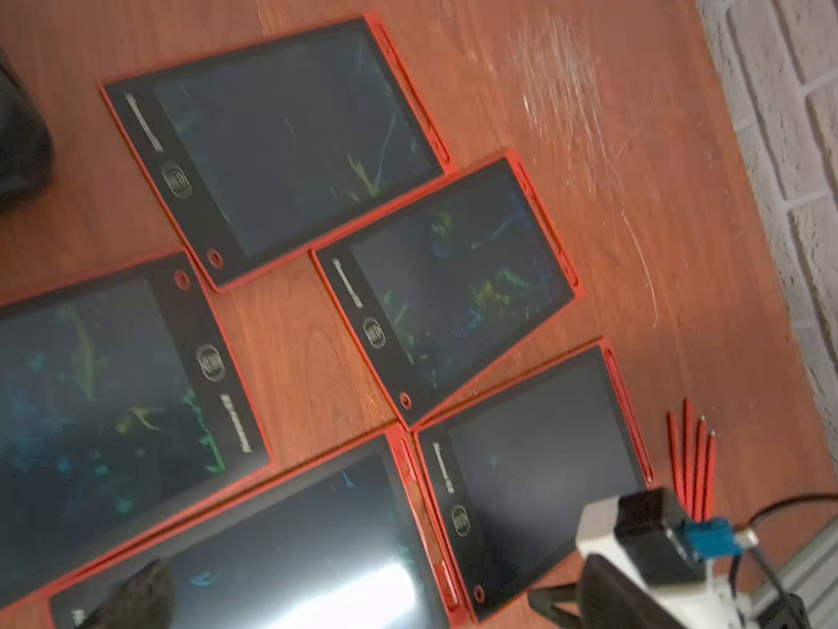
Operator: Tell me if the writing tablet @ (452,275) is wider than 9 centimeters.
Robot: Yes.
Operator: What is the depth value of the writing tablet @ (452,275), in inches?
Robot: Somewhere near 13.2 inches.
